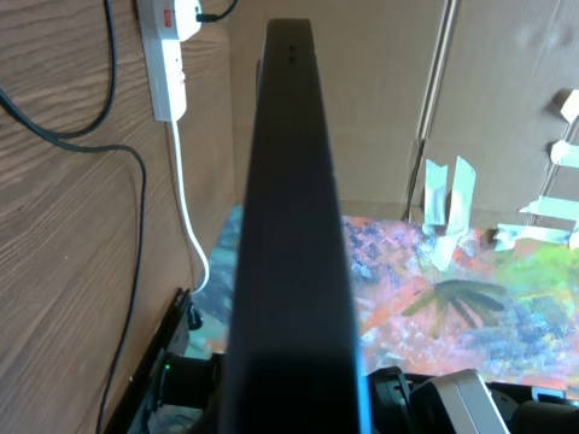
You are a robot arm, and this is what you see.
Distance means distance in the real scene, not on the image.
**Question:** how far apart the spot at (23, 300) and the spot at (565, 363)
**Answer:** Just about 1.501m.

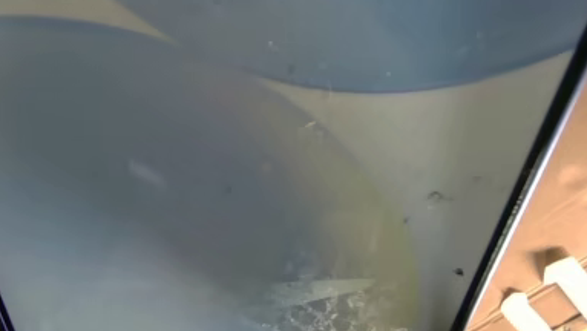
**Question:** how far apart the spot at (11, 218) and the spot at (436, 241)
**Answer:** Just about 0.059m.

